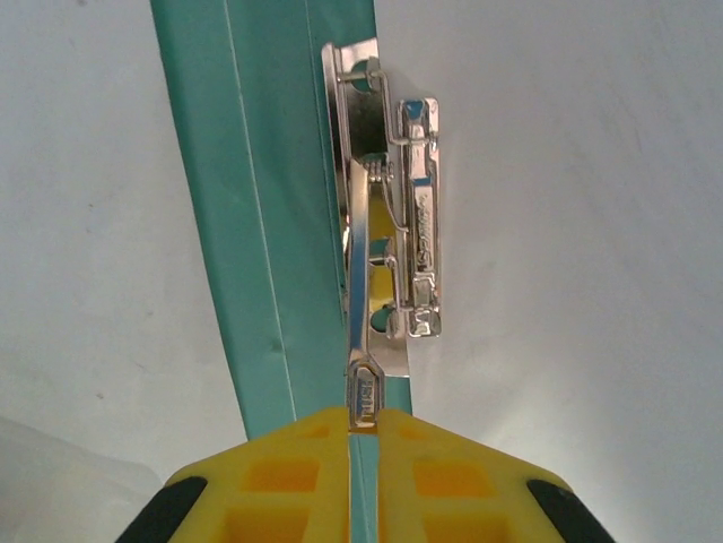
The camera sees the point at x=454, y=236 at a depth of 132 mm.
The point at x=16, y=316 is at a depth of 136 mm.
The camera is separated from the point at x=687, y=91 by 121 mm.
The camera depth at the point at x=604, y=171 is 127 mm.
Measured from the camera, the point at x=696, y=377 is 149 mm away.
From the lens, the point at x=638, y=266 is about 136 mm away.
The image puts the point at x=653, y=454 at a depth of 159 mm.
